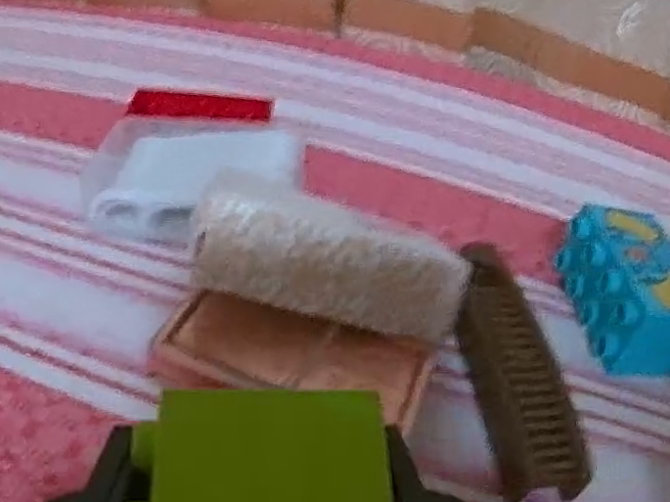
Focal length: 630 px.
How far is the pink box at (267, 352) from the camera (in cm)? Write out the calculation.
Physical size ≈ 7.5 cm
Endpoints: (161, 333), (425, 381)
Size in the image = √((425 − 161)² + (381 − 333)²) = 268 px
Distance from the camera = focal length × physical size ÷ size in the image = 630 × 7.5 ÷ 268 = 17.6 cm
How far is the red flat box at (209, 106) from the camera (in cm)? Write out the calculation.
Physical size ≈ 6.5 cm
Endpoints: (127, 102), (271, 110)
Size in the image = √((271 − 127)² + (110 − 102)²) = 144 px
Distance from the camera = focal length × physical size ÷ size in the image = 630 × 6.5 ÷ 144 = 28.4 cm
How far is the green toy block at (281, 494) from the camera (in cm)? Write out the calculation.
Physical size ≈ 3.9 cm
Endpoints: (150, 494), (392, 494)
Size in the image = 392 − 150 = 242 px
Distance from the camera = focal length × physical size ÷ size in the image = 630 × 3.9 ÷ 242 = 10.2 cm
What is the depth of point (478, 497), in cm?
16.0
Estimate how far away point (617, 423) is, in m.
0.181
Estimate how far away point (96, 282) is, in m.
0.212
